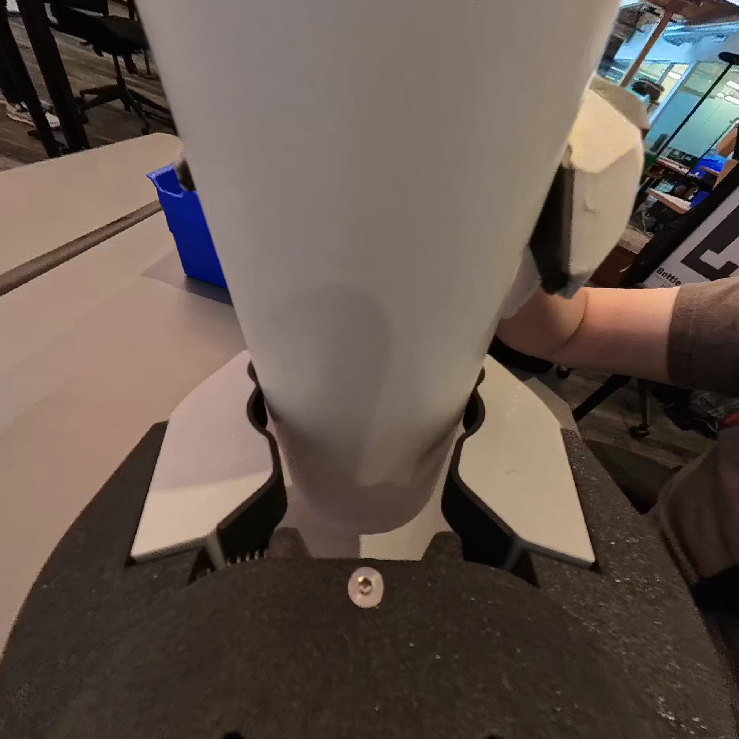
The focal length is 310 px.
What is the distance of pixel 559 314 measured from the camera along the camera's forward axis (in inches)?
12.72

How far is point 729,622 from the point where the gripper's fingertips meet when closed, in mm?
378

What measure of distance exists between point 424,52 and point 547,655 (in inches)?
3.07

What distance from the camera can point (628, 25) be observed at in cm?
474.4

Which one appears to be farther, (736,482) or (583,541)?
(736,482)

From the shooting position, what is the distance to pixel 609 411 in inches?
62.77

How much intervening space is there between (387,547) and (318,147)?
237mm

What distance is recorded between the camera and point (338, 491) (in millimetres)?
106

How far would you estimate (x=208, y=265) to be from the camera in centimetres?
33.3

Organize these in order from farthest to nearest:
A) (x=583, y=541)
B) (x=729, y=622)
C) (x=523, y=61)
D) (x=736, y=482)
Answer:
1. (x=736, y=482)
2. (x=729, y=622)
3. (x=583, y=541)
4. (x=523, y=61)

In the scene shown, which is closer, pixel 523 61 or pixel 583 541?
pixel 523 61

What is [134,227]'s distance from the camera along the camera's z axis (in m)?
0.386

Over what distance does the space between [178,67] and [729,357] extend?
0.430 m

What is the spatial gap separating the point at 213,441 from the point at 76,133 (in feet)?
8.910

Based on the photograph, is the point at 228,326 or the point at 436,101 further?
the point at 228,326

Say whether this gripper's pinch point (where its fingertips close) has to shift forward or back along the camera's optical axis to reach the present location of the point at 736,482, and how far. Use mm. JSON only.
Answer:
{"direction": "forward", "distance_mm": 134}

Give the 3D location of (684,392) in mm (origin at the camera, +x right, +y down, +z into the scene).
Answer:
(1615, 117, 1588)

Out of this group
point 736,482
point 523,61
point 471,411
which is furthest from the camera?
point 736,482

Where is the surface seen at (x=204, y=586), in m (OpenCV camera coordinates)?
(-0.026, 0.034, 0.049)

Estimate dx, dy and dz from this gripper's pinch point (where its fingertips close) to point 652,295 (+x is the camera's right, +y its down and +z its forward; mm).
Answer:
(294, -69, 177)

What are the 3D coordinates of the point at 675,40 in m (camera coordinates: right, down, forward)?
(4.537, -4.874, 4.600)

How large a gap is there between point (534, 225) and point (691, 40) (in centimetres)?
797.4

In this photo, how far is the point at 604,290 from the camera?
34.9cm

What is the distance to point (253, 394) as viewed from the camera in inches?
3.81

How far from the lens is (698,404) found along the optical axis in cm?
153.8

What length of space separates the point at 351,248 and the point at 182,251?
35.3 cm

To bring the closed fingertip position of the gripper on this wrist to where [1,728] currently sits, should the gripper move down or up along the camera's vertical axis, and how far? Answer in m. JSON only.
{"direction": "down", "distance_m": 0.053}
